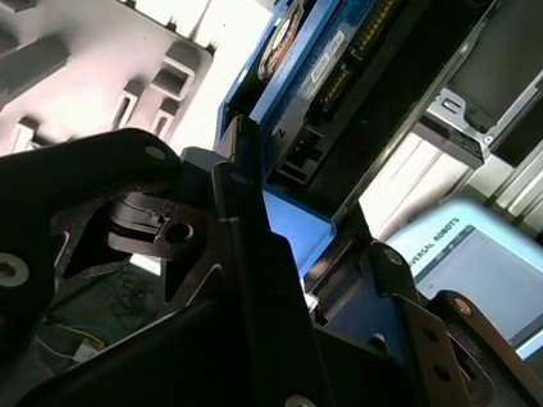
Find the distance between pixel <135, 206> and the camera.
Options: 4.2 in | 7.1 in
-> 4.2 in
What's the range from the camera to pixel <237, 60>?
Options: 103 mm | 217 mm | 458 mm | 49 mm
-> 458 mm
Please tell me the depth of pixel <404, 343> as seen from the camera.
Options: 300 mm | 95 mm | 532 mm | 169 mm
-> 95 mm
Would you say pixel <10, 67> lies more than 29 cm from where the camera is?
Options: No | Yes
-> Yes
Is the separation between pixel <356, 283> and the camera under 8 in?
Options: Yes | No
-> Yes
